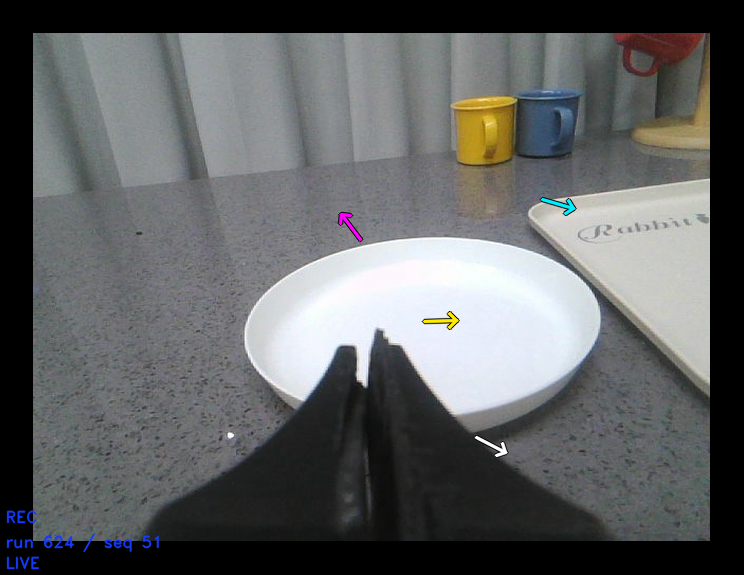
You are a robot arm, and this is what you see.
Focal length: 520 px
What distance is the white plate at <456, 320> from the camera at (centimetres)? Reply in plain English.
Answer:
Approximately 29.8 cm.
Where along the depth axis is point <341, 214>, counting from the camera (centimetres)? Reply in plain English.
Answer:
Looks like 50.9 cm.
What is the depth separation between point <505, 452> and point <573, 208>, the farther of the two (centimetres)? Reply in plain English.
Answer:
22.9 cm behind.
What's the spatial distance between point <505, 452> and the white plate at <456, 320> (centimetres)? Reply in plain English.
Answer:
Looks like 10.3 cm.
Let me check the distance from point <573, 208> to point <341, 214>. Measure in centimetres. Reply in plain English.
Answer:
I get 21.1 cm.
